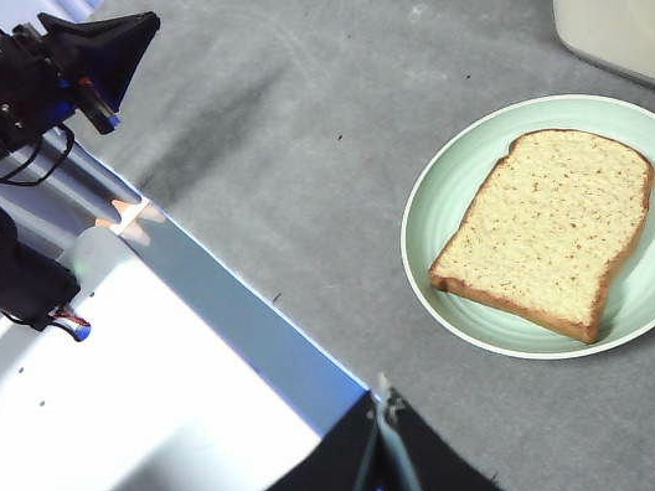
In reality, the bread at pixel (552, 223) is 110 mm wide.
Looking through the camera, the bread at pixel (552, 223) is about 366 mm away.
